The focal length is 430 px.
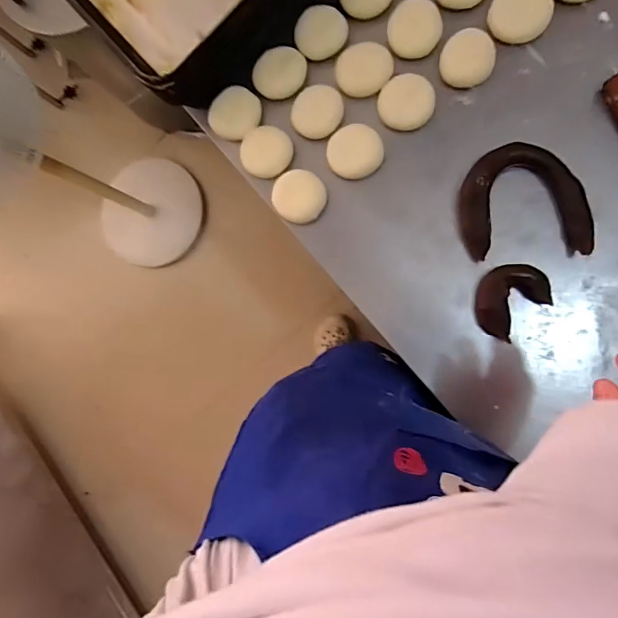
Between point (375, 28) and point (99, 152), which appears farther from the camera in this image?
point (99, 152)

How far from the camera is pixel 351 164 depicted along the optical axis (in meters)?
0.512

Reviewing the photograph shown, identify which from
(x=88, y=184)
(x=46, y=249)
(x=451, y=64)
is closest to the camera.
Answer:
(x=451, y=64)

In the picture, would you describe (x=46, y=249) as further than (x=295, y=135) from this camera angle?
Yes

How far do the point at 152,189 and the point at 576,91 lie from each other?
1142mm

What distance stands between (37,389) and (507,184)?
1.791 meters

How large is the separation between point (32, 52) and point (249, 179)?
55.68 inches

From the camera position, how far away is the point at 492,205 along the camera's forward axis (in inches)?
19.06

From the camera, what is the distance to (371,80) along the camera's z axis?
0.508 meters

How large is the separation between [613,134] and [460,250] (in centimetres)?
19.5

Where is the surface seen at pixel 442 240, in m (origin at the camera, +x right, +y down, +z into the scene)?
(0.157, -0.081, 0.510)

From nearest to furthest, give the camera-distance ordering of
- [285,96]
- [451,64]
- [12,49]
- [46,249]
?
1. [451,64]
2. [285,96]
3. [12,49]
4. [46,249]

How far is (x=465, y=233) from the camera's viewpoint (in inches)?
19.39

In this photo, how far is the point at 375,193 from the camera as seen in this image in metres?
0.528

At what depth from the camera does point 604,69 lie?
18.38 inches

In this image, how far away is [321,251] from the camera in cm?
54.4

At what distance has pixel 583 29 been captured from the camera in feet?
1.554

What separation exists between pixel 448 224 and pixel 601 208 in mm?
158

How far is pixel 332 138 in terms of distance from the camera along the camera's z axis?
0.518 m

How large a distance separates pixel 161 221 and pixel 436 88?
1.064m

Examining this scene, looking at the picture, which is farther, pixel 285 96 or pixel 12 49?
pixel 12 49

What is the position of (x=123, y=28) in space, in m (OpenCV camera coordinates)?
(-0.234, -0.353, 0.545)

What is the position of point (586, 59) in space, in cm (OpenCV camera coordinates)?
(30.3, -27.3, 47.2)
